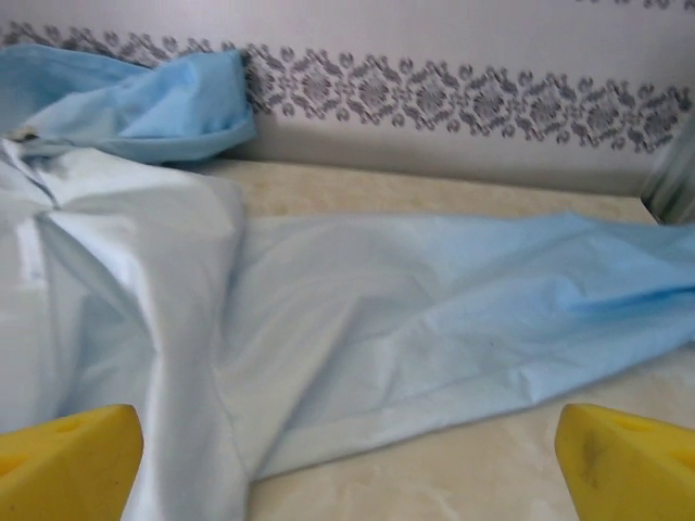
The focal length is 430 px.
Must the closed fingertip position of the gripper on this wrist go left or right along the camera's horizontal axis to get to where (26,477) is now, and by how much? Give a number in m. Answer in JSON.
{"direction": "left", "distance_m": 0.049}

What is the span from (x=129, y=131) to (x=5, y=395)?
27.0 centimetres

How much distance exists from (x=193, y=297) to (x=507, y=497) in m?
0.202

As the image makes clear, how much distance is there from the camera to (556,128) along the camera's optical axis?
0.451 m

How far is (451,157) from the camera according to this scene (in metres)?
0.481

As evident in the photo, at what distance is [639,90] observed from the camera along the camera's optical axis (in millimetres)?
419

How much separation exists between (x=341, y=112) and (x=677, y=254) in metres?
0.329

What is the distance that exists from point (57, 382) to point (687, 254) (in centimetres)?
42.1

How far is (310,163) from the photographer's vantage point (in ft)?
1.622

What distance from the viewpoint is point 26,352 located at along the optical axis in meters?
0.228

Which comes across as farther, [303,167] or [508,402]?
[303,167]

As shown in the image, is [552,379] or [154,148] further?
[154,148]

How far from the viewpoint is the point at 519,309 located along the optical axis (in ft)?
0.961

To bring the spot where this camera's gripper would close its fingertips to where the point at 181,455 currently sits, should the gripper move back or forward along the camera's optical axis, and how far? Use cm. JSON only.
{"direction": "forward", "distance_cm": 9.3}

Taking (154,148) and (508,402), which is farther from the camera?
(154,148)

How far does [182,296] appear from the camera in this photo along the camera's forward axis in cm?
24.0

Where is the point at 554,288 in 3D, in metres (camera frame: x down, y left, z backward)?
(0.016, -0.144, -0.296)

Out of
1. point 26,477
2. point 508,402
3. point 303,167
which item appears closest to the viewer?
point 26,477

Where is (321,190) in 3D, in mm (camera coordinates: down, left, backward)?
(-74, 25, -422)

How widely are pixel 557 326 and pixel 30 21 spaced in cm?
54.8

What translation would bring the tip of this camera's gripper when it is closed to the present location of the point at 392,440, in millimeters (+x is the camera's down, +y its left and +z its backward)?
(62, -24, -144)

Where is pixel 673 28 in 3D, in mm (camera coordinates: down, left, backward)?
(-213, -294, -381)

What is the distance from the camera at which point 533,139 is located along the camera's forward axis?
1.510 ft

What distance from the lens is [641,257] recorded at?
11.98 inches

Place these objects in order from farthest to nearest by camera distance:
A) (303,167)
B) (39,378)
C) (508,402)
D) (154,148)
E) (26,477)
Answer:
(303,167)
(154,148)
(508,402)
(39,378)
(26,477)

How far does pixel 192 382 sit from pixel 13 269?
16.3 centimetres

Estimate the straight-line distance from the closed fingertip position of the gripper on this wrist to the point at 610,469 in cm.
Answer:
5.0
